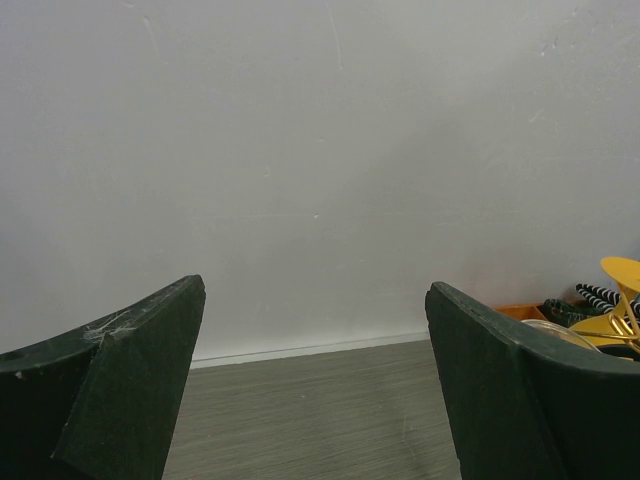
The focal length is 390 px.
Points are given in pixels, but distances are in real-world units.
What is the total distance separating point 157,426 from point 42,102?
1.213 ft

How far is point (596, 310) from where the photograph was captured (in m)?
0.673

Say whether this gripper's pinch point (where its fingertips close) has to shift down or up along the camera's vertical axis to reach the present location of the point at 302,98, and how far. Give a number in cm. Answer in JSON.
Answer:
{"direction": "up", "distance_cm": 17.1}

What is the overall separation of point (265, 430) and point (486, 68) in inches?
20.49

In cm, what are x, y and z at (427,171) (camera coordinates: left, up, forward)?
(-14.2, 9.3, 51.8)

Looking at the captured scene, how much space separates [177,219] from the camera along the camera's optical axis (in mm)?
456

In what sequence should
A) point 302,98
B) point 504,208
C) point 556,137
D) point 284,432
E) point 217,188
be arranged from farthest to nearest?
point 504,208 > point 556,137 > point 284,432 > point 217,188 > point 302,98

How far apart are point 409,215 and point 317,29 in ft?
0.888

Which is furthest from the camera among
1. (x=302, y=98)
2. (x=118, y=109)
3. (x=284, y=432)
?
(x=284, y=432)

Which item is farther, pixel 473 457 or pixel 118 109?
pixel 118 109

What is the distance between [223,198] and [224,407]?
276 mm

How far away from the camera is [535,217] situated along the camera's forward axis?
62.1 cm

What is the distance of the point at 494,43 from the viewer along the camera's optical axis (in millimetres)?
445

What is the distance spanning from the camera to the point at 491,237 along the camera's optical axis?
0.620m

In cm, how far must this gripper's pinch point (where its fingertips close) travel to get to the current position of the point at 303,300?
43.9

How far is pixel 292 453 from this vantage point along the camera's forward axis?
0.477 m

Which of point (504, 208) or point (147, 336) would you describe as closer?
point (147, 336)

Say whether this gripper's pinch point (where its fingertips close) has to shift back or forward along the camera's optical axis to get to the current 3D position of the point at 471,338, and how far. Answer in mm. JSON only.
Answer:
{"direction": "back", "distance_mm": 43}

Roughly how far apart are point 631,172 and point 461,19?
424 mm

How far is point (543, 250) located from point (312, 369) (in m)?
0.443

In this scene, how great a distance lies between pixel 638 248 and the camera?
747mm

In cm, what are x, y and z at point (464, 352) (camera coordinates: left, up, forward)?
(-4.1, -3.2, 11.1)

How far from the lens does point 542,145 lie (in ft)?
1.789

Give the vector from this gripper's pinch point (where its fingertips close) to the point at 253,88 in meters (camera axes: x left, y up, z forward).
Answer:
(0.066, 0.174, 0.252)

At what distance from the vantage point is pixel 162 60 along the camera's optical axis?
364 millimetres

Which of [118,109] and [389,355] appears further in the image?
[389,355]

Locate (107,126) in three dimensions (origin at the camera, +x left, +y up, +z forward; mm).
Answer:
(209, 113, 381)
